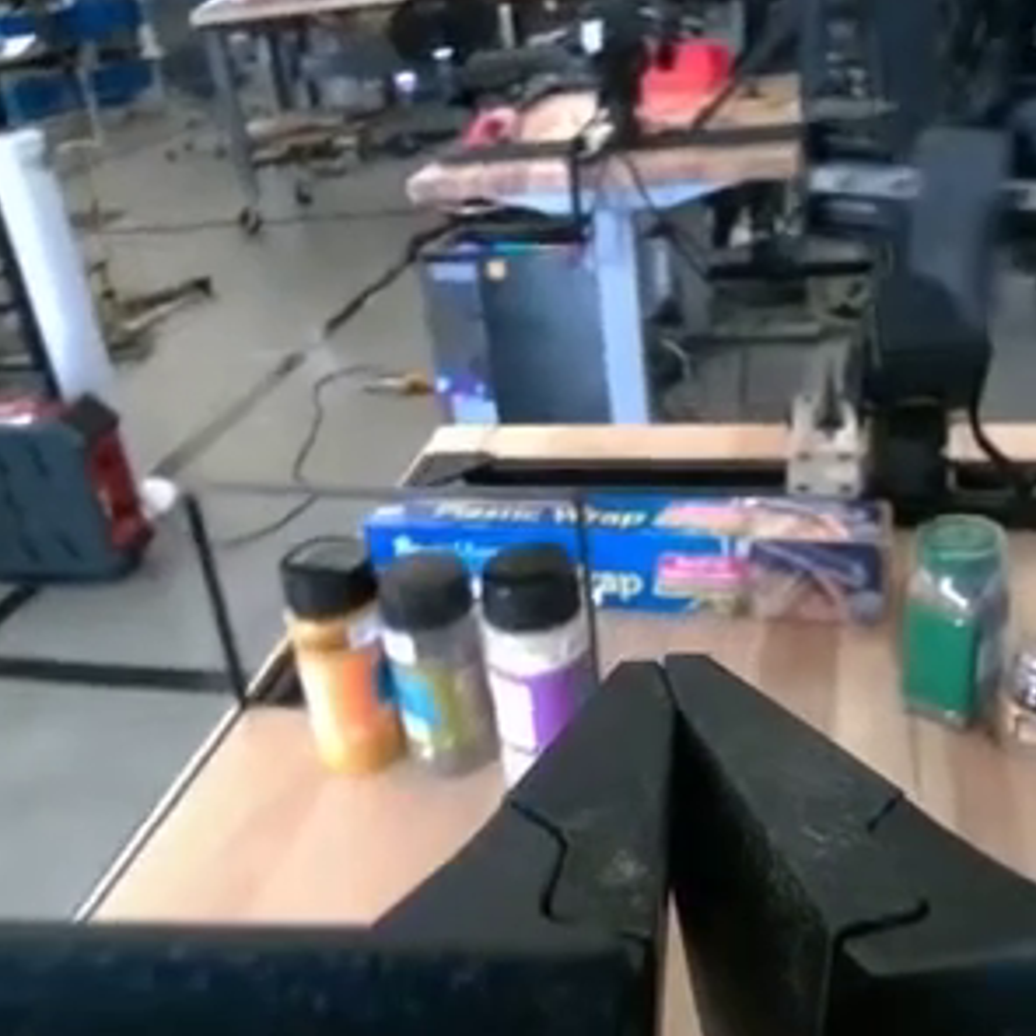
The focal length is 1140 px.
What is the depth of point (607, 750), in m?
0.083
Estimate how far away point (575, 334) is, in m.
2.554
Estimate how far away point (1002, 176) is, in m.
0.386
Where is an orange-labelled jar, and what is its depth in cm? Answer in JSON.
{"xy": [323, 568], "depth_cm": 51.8}
